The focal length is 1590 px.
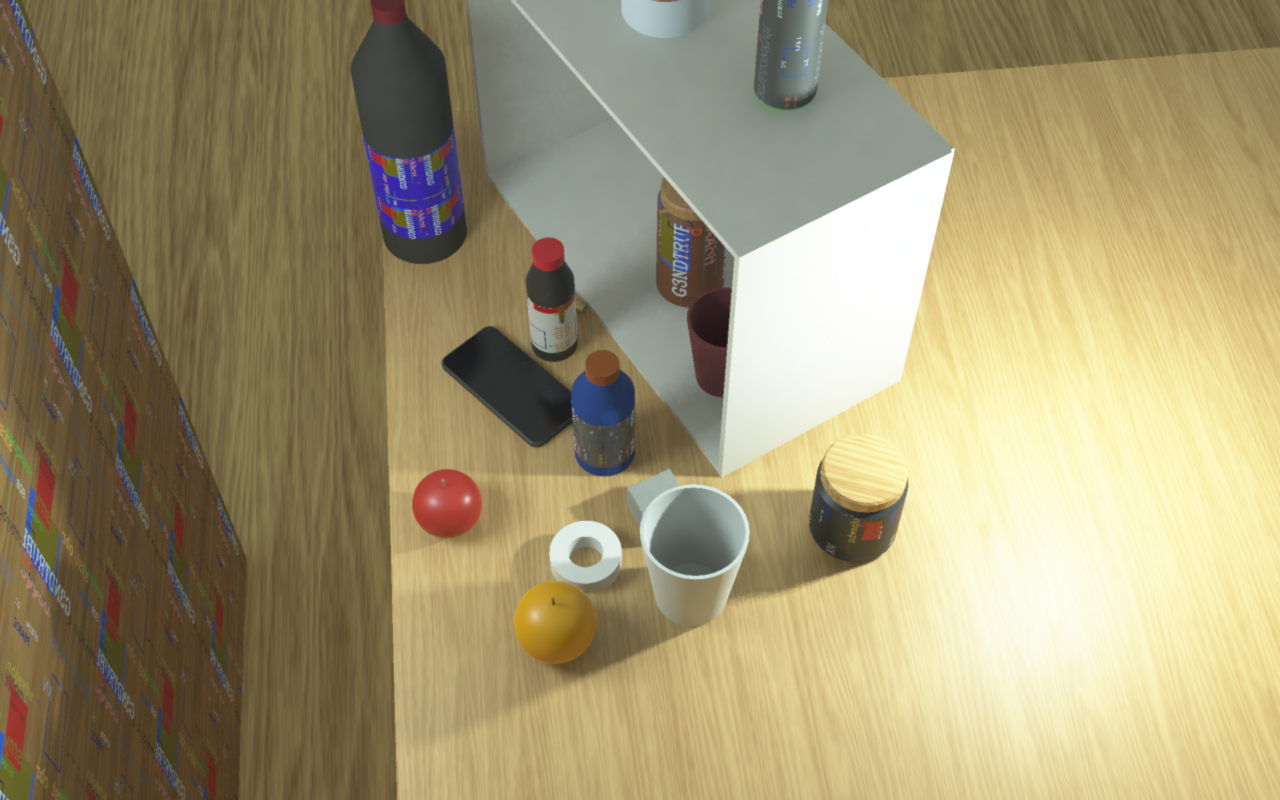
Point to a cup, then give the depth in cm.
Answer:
(693, 547), 141.5 cm

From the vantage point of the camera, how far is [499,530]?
1.457 metres

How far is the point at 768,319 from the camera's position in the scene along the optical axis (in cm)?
132.6

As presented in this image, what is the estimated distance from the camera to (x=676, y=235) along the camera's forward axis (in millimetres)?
1509

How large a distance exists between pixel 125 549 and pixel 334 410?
0.899m

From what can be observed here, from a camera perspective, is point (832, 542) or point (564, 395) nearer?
point (832, 542)

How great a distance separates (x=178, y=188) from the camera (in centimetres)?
297.6

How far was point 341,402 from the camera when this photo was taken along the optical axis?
269.4 centimetres

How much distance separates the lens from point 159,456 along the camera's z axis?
200.2 cm

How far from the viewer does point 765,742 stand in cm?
133.8

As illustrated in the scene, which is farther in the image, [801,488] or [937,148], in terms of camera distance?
[801,488]

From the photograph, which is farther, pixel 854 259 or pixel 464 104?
pixel 464 104

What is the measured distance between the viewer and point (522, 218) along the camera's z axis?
5.473ft

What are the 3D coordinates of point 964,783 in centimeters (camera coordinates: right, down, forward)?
(26.9, 31.8, 131.8)

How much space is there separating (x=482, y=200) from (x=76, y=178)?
452 mm

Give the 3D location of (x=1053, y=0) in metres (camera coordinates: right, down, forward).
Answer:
(0.856, -0.827, 3.285)

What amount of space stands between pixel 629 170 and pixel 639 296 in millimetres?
174

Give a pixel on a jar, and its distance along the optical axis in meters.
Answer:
(858,497), 1.361 meters

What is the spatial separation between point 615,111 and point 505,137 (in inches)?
14.77
